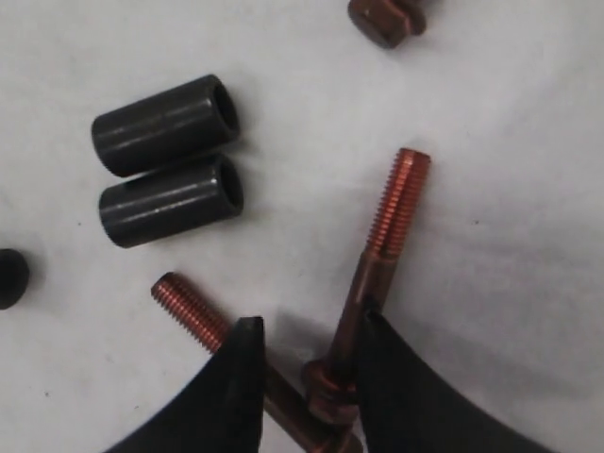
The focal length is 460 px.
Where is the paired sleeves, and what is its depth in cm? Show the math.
Position in the image: (171, 201)
Edges: (101, 221), (240, 180)
Apparent size = sqrt((240 - 101)^2 + (221 - 180)^2) = 145 px
True size: about 3.7 cm
Depth = focal length * true size / apparent size = 460 * 3.7 / 145 = 11.7 cm
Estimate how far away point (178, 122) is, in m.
0.115
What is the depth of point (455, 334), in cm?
12.9
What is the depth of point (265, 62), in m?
0.129
